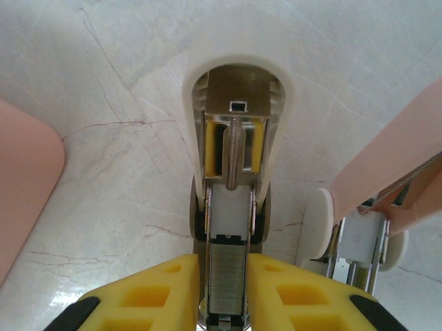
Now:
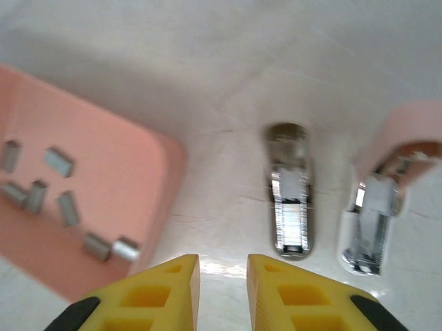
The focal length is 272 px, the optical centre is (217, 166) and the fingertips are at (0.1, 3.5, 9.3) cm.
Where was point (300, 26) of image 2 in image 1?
out of view
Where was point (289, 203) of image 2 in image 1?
[225, 242]
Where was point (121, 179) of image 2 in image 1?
out of view
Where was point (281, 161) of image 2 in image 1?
[221, 172]
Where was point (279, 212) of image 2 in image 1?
[209, 256]
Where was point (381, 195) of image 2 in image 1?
[363, 238]
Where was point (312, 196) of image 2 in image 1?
[262, 234]
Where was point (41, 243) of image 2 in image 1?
out of view
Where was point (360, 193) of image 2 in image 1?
[335, 233]
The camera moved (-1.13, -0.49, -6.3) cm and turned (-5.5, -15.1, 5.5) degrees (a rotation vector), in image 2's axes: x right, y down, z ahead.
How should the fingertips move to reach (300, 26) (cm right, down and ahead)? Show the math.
Match in image 1: out of view, so can't triangulate
Depth by eye ≈ 16.3 cm
Right of the camera = (x - centre x) * depth / focal length = (300 - 217) * 16.3 / 272 = 5.0 cm
Down from the camera = (y - centre y) * depth / focal length = (26 - 166) * 16.3 / 272 = -8.4 cm
Offset = (right, down, depth) - fingertips = (5.0, -8.4, 16.3) - (0.1, 3.5, 9.3) = (4.9, -11.9, 7.0) cm
Would closing now pinch that exact spot? no
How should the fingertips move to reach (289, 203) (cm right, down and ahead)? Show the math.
Match in image 1: (225, 242)
Lens distortion: small
Corrected for the turn = (225, 242) rotated by (5.5, 15.1, -5.5) degrees = (304, 213)
Parallax in x = 304 - 289 = 15 px
Pixels from centre = 304 - 217 = 87 px
Depth = (focal length * move right - pixels from centre * move ahead) / parallax = (272 * (-1.13) - 87 * (-6.3)) / 15 = (-307.36 - (-548.1)) / 15 = 240.74 / 15 = 16.0 cm
Right of the camera = (x - centre x) * depth / focal length = (289 - 217) * 16.0 / 272 = 4.2 cm
Down from the camera = (y - centre y) * depth / focal length = (203 - 166) * 16.0 / 272 = 2.2 cm
Offset = (right, down, depth) - fingertips = (4.2, 2.2, 16.0) - (0.1, 3.5, 9.3) = (4.1, -1.3, 6.7) cm
Would closing now pinch that exact spot? no
